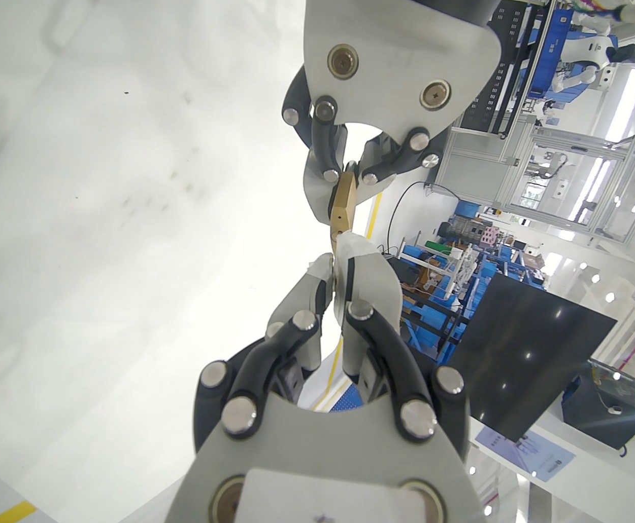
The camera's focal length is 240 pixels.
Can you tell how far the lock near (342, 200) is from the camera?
136 millimetres
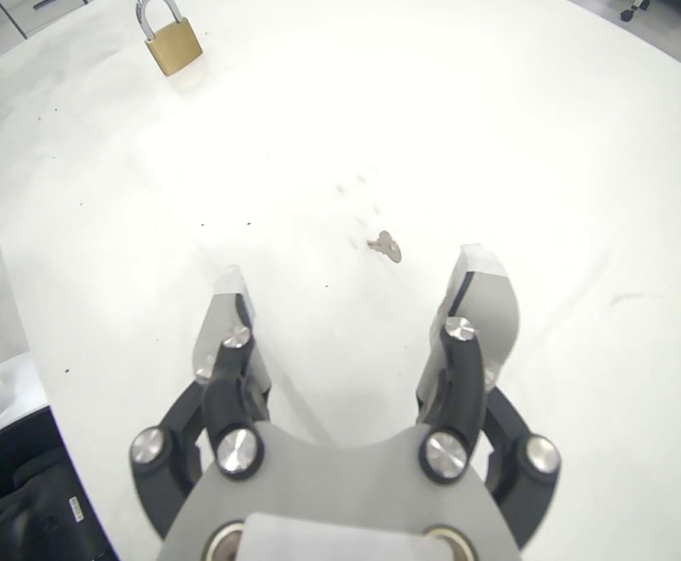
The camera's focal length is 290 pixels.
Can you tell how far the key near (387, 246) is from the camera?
182 millimetres
